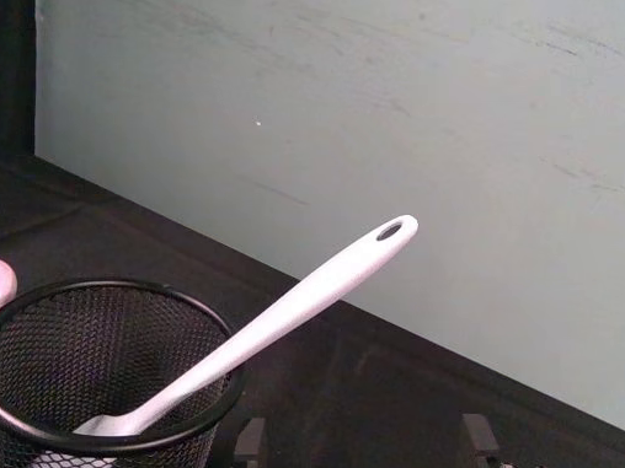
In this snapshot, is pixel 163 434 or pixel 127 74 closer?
pixel 163 434

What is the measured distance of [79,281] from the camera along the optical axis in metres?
0.204

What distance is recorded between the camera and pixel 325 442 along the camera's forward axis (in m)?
0.295

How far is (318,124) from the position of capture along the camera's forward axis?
709mm

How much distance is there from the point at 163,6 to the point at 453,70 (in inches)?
17.11

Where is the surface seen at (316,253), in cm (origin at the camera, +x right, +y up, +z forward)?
(0.8, -3.2, 78.8)

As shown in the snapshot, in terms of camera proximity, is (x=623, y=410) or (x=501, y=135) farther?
(x=623, y=410)

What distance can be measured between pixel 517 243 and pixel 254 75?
0.447m

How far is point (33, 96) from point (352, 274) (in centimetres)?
88.1

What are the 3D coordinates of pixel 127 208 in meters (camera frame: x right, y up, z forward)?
(-0.179, 0.025, 0.475)

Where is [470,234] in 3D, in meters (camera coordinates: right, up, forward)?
(0.225, 0.000, 0.683)

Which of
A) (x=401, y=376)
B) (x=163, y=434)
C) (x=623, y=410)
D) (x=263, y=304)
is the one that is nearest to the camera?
(x=163, y=434)

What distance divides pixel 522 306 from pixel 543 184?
0.185m

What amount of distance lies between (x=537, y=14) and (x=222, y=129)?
46.3 cm

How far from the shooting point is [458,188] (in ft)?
2.186

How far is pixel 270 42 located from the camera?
692mm

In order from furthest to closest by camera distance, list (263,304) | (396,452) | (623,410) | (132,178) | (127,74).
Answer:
(132,178) → (127,74) → (623,410) → (263,304) → (396,452)

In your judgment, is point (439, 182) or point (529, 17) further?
point (439, 182)

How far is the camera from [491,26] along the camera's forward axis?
22.98 inches

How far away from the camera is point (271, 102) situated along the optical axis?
0.724 meters

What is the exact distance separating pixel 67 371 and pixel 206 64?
617 millimetres

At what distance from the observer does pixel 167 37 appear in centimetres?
74.7

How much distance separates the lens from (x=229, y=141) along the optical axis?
2.539 feet
